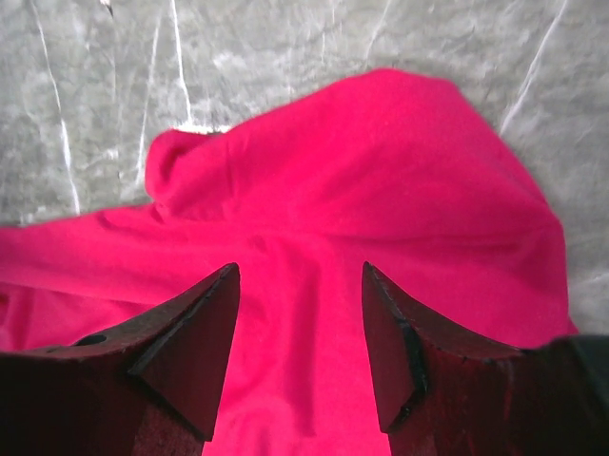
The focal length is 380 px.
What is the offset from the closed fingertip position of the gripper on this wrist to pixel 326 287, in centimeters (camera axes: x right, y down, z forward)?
(1.4, 1.7, 6.5)

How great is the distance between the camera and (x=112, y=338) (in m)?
0.075

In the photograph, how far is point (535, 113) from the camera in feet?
0.580

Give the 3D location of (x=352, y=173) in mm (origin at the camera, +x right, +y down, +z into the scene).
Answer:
(20, -26, 187)

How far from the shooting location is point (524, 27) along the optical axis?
171 millimetres

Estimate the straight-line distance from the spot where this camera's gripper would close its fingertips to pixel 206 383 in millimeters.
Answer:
58

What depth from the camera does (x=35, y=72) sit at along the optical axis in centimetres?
24.7

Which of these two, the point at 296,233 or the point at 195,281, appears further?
the point at 195,281

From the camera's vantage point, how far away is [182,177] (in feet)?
0.647

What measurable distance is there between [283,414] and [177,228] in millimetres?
136

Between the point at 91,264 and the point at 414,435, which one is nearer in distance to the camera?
the point at 414,435

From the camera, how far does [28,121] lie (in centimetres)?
25.7

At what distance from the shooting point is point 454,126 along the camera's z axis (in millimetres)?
172

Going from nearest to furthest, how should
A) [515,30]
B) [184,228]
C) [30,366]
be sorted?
[30,366]
[515,30]
[184,228]

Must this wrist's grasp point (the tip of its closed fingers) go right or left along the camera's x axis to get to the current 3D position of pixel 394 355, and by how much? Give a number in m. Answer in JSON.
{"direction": "right", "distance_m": 0.024}

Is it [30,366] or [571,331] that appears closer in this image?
[30,366]

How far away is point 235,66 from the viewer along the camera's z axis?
211mm

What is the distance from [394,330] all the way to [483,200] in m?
0.116

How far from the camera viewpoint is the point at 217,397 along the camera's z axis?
0.115 m

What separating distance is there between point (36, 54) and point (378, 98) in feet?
0.754

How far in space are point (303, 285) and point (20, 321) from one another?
24.3 centimetres

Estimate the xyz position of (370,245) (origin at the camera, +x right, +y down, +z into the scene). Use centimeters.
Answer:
(3.1, 1.0, 20.0)

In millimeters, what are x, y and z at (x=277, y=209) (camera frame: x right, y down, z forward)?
(-19, -9, 202)

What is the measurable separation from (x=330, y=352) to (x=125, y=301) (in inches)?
5.67

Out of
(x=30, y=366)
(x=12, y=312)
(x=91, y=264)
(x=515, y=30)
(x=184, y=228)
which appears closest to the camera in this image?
(x=30, y=366)

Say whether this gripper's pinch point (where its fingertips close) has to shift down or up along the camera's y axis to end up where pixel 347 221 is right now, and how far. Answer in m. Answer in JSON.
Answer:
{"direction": "up", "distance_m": 0.021}

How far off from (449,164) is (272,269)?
0.113 meters
